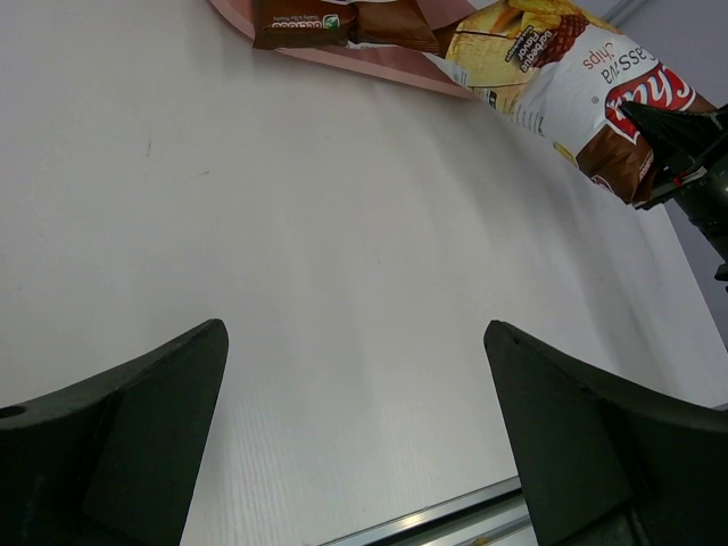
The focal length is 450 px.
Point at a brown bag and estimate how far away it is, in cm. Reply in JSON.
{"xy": [287, 23], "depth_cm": 36.8}
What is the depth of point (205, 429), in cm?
12.9
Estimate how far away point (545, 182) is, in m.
0.587
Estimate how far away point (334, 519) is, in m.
0.320
